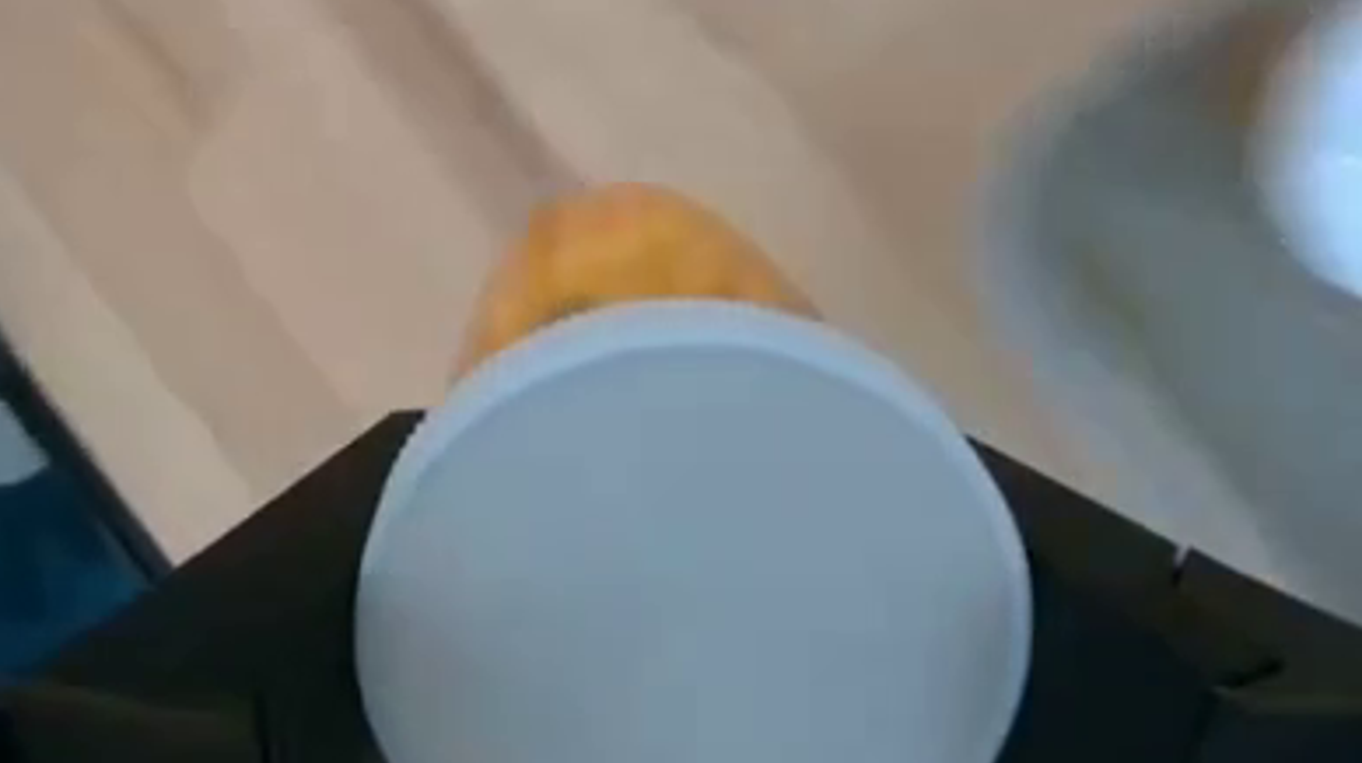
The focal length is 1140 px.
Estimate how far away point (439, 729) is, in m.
0.075
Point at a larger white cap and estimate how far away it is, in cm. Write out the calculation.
Location: (695, 621)
Opposite edges: (362, 591), (1027, 591)
Apparent size = 1027 - 362 = 665 px
Physical size: about 4.3 cm
Depth = focal length * physical size / apparent size = 1140 * 4.3 / 665 = 7.4 cm
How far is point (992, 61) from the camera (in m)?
0.218
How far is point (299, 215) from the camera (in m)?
0.295
